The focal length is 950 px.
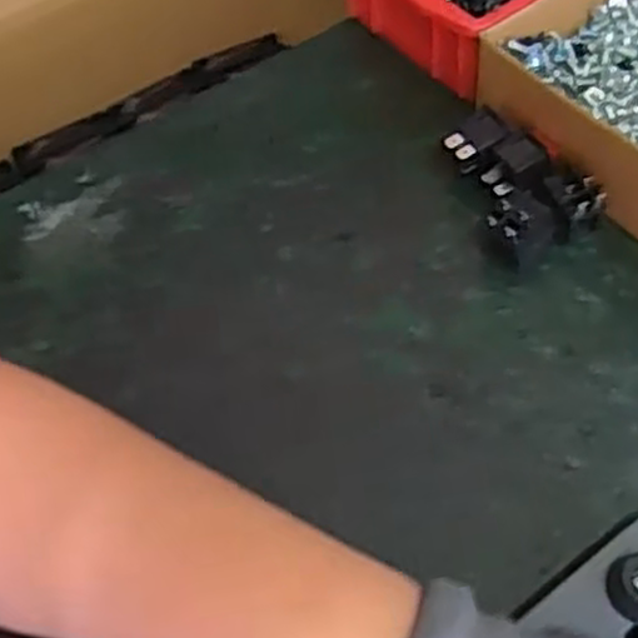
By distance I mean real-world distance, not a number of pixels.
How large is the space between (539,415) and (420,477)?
0.059 m

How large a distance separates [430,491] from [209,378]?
4.44 inches

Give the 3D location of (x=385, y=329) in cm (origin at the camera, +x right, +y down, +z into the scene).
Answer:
(3.2, 0.5, 44.3)

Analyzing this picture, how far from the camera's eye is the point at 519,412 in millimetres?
409

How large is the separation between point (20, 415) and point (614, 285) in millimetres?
278

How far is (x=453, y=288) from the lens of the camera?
1.494 feet

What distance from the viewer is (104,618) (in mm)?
282

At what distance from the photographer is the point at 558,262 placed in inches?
18.09

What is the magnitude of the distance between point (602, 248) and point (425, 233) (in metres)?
0.088

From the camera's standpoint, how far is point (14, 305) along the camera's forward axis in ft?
1.526

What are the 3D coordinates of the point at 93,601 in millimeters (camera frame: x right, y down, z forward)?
(-65, 81, 280)

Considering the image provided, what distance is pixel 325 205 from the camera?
494 mm

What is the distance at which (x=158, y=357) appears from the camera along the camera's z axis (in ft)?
1.446

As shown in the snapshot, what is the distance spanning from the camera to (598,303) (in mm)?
442

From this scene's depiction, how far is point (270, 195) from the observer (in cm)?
50.0

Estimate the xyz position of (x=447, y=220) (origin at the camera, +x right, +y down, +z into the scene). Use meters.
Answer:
(0.066, -0.051, 0.483)
